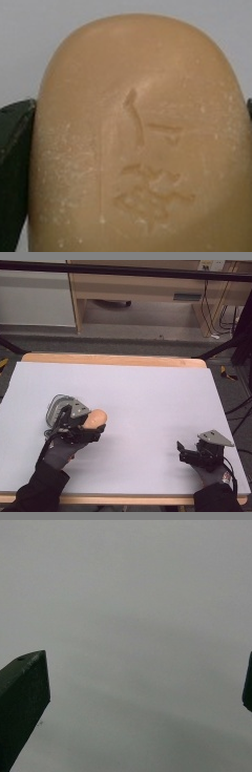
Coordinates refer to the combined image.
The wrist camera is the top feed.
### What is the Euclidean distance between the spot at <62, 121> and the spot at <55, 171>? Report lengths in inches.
0.4 inches

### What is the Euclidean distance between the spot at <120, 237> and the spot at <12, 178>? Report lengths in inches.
1.0 inches

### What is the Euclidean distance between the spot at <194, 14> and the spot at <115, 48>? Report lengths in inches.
8.0 inches

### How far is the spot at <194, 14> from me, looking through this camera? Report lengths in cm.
27.0 centimeters

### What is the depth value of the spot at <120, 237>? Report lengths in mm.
70 millimeters

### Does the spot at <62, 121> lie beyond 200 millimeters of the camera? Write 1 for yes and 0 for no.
0

